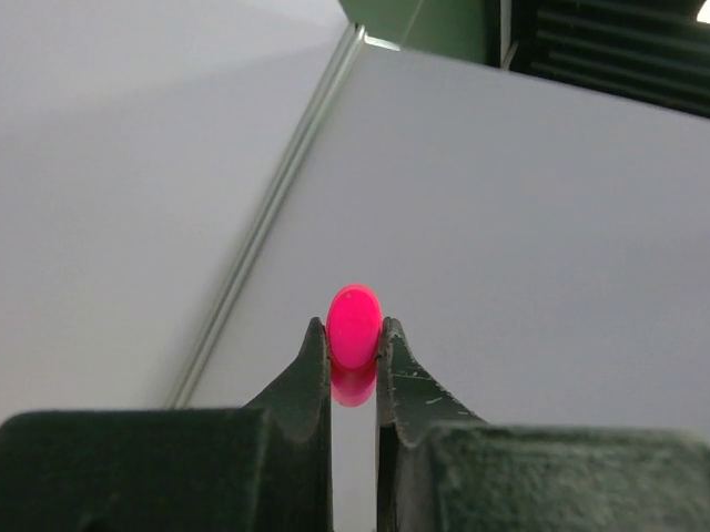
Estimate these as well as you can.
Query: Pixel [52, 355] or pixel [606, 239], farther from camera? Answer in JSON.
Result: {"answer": "pixel [606, 239]"}
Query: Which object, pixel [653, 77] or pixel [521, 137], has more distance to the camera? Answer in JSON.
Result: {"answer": "pixel [653, 77]"}
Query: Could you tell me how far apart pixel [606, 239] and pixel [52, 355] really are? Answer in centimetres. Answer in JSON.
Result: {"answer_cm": 83.7}
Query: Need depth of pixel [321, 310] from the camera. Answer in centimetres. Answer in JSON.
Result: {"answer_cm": 89.2}
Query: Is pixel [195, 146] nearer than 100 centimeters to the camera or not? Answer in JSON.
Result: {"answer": true}
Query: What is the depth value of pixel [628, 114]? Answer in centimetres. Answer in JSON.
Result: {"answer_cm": 80.2}
